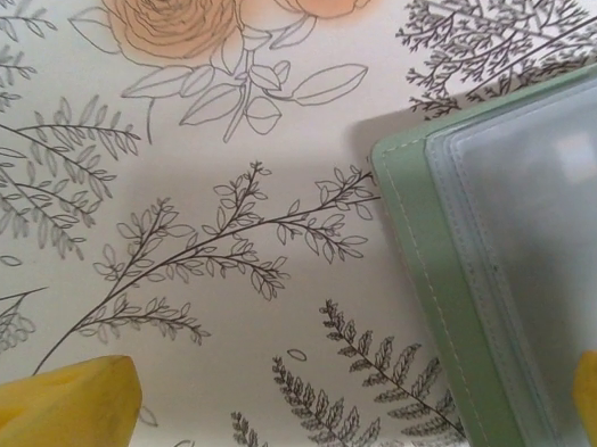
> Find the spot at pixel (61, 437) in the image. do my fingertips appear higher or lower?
Higher
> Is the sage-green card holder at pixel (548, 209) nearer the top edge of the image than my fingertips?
Yes
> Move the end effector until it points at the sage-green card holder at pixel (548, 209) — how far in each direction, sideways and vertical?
Right: 4.6 centimetres and up: 2.6 centimetres
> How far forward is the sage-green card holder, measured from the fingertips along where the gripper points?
Roughly 2.6 centimetres
